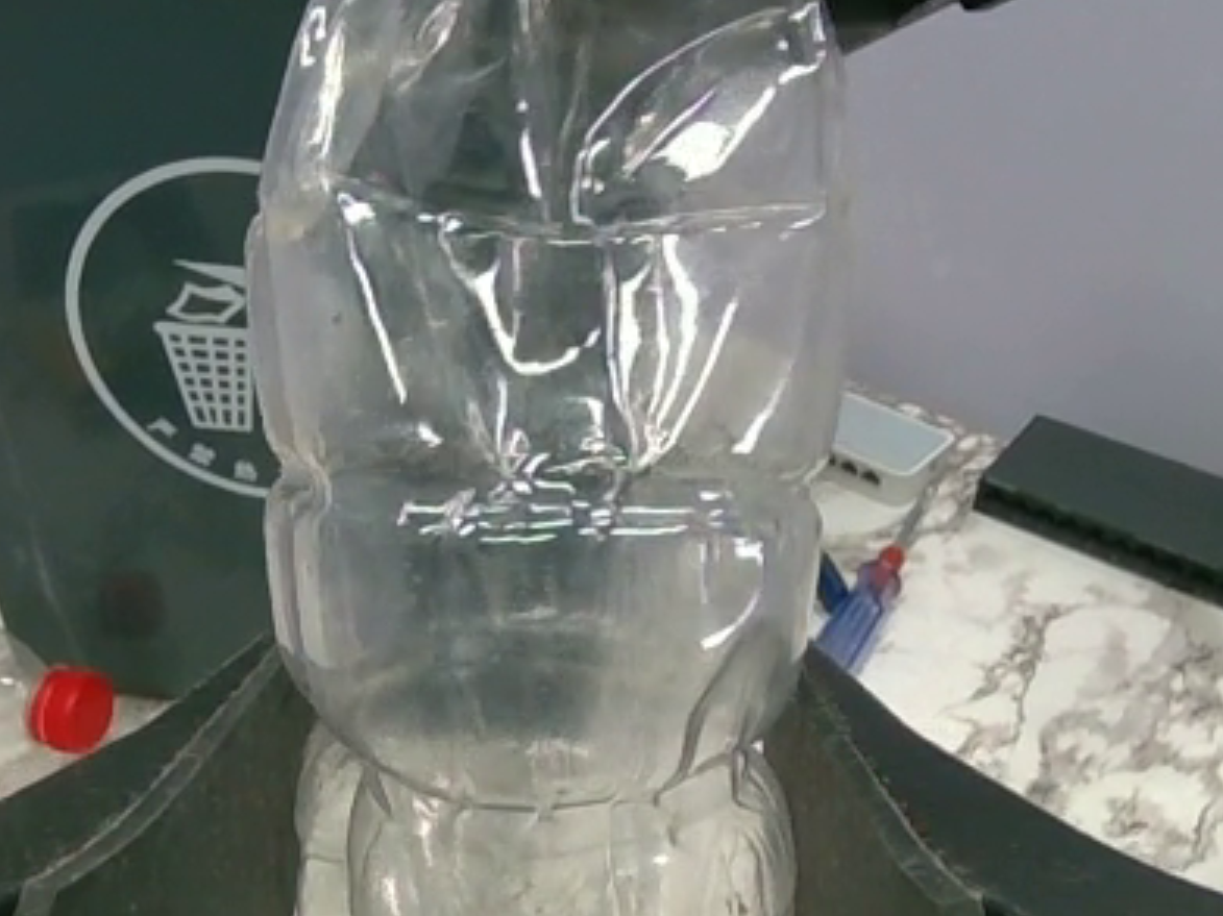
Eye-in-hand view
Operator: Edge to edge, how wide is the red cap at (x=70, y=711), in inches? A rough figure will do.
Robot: About 1 in.
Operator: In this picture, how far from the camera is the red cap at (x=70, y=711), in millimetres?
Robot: About 479 mm.
